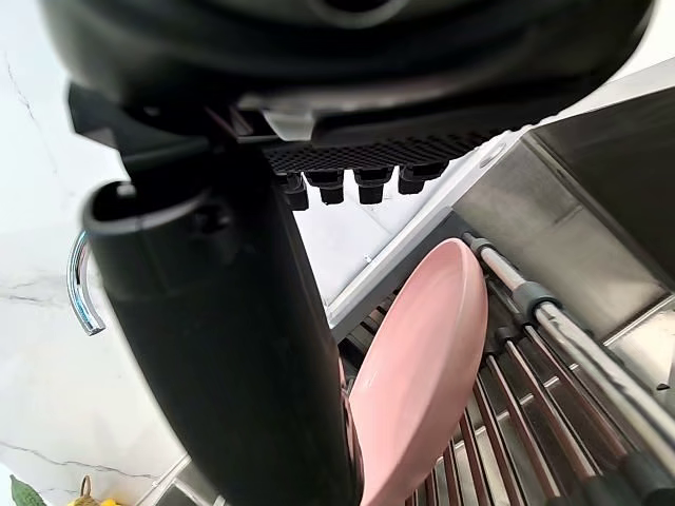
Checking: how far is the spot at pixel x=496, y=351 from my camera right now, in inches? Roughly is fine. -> I'd say 8 inches.
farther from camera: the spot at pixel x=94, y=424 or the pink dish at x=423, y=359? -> The spot at pixel x=94, y=424 is deeper.
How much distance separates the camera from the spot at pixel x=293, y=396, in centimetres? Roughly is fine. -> That's 6 centimetres.
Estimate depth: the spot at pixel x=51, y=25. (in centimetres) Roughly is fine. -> About 4 centimetres from the camera.
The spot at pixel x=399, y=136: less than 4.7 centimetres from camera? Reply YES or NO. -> NO
